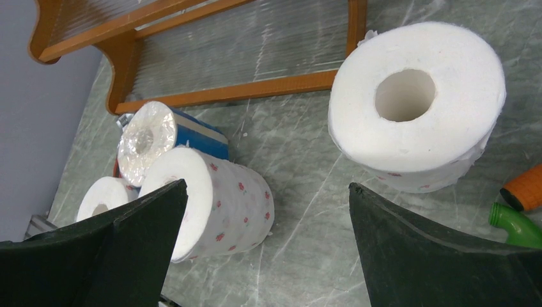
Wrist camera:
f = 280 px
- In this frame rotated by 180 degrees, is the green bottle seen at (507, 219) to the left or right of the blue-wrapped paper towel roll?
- left
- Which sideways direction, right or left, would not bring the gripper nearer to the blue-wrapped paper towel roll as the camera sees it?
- right
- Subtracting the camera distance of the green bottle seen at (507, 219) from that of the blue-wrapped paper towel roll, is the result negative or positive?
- positive
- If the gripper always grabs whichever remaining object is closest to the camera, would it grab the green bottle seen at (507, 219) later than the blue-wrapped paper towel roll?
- no
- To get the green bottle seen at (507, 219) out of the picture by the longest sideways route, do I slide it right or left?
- left
